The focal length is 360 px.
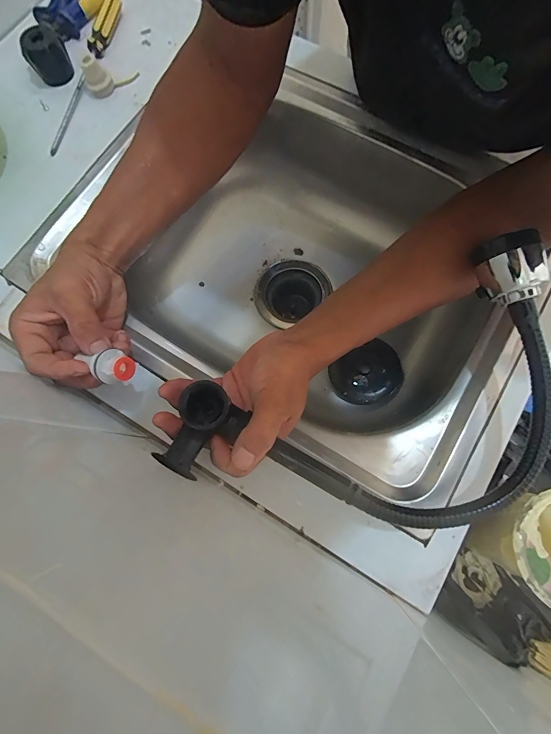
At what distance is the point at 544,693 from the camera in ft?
1.217

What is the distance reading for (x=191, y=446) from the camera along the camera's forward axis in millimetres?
279

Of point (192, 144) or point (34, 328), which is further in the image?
point (192, 144)

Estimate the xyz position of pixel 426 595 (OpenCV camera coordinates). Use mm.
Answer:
(127, 193, 301)

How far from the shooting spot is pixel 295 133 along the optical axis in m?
0.479

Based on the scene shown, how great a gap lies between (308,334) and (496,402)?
192 millimetres

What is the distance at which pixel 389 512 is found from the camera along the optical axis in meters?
0.269

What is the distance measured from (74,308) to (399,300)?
0.272m

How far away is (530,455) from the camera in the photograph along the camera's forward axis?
0.273 m

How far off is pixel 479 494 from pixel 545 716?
0.272m

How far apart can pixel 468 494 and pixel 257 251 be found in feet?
1.332

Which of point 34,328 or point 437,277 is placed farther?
point 437,277

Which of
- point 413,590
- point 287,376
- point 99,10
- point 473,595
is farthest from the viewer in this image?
point 99,10

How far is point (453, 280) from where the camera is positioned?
324mm

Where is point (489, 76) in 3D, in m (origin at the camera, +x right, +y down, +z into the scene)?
(0.132, -0.180, 0.222)

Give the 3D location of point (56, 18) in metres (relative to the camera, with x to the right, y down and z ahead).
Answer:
(-0.270, -0.430, 0.440)

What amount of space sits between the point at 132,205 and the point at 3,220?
18.3cm

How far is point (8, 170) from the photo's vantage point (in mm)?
415

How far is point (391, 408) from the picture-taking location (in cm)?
43.3

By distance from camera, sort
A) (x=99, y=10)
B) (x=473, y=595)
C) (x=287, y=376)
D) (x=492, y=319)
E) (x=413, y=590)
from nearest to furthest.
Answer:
(x=287, y=376) < (x=413, y=590) < (x=492, y=319) < (x=473, y=595) < (x=99, y=10)

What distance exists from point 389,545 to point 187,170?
39.3 cm

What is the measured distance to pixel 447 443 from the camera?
1.082 ft

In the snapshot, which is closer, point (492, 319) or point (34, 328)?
point (34, 328)
